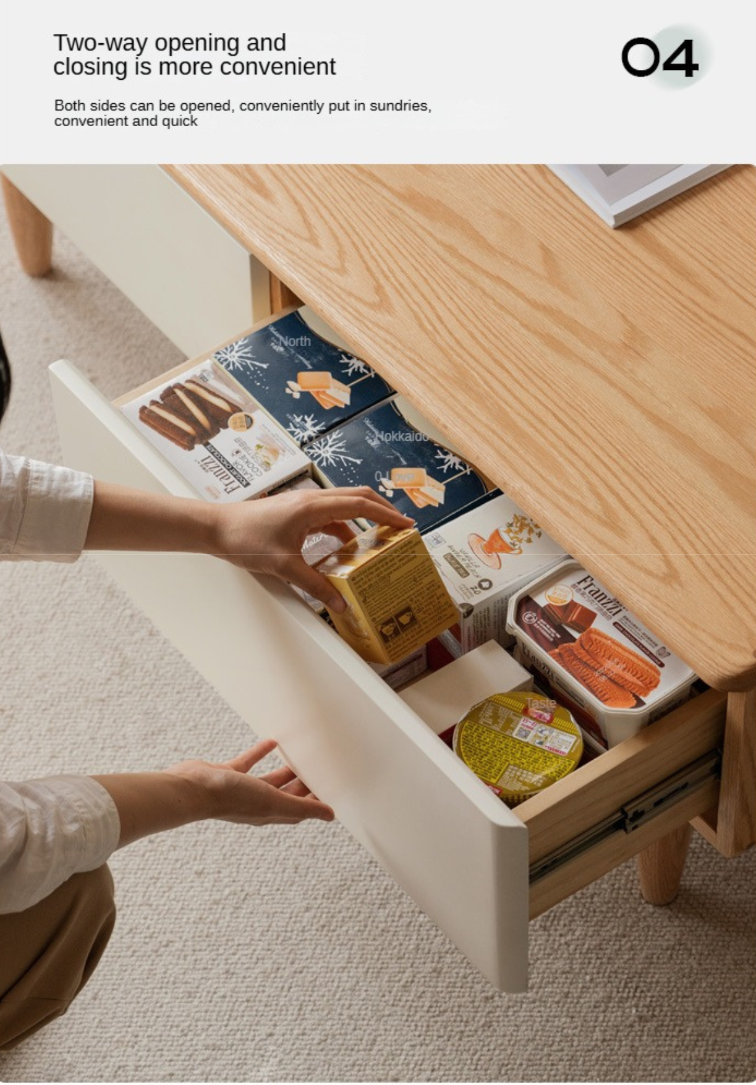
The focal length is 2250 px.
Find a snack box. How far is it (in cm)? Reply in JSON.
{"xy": [216, 434], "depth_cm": 202.0}
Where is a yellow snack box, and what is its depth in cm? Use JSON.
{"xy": [387, 593], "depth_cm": 187.5}
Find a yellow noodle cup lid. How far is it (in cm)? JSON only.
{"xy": [518, 744], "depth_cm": 185.8}
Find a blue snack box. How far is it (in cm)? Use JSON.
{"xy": [398, 467], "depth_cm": 200.8}
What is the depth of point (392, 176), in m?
2.029
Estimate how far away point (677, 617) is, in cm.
174.8
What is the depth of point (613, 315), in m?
1.912
